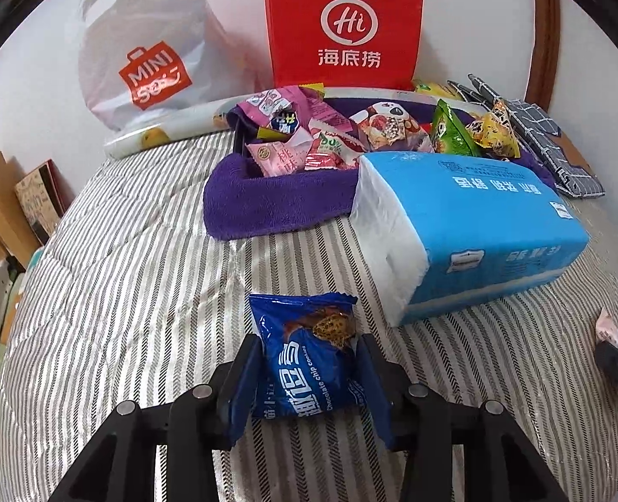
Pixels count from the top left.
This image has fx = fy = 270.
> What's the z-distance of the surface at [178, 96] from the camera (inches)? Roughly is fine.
Depth: 11 inches.
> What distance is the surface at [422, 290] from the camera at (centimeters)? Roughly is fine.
I'd say 10 centimeters.
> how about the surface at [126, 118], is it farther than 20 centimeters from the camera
yes
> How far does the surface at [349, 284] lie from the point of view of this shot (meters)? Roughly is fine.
Roughly 0.15 meters.
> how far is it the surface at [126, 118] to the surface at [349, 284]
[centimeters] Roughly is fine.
I'd say 39 centimeters.
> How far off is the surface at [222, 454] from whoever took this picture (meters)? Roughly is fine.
About 0.08 meters from the camera.
